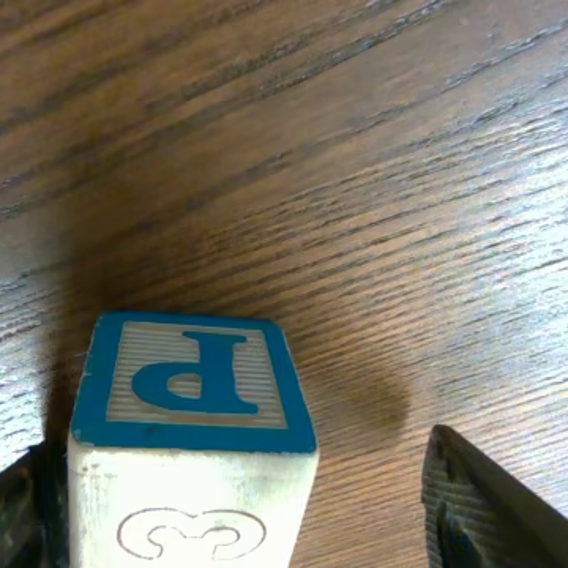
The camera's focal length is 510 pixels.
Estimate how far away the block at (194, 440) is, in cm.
6.4
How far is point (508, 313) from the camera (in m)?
0.090
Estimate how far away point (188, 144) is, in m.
0.072
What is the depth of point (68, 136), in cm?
7.0
